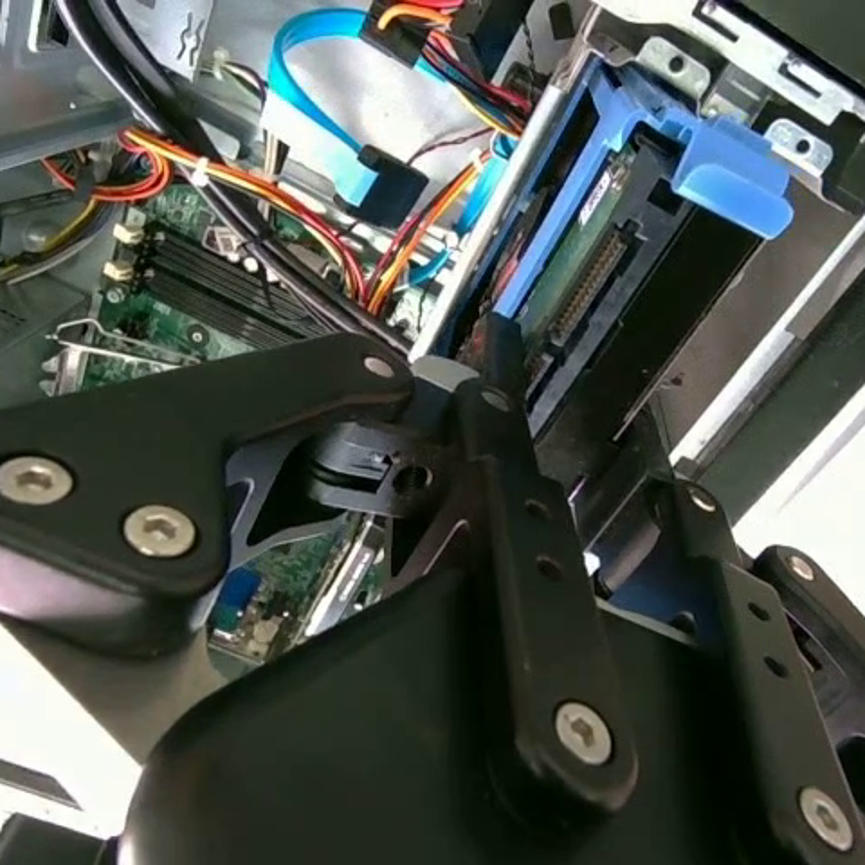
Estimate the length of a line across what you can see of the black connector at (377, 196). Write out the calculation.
True size: about 1.4 cm
Edges: (366, 220), (397, 159)
Size in pixels = sqrt((397 - 366)^2 + (220 - 159)^2) = 68 px
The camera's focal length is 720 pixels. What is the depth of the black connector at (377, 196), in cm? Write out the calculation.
Depth = focal length * true size / size in pixels = 720 * 1.4 / 68 = 14.8 cm
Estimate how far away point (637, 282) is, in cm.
14.1
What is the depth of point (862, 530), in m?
0.417
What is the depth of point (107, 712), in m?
0.061
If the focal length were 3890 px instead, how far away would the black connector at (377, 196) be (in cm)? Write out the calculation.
Depth = focal length * true size / size in pixels = 3890 * 1.4 / 68 = 80.1 cm
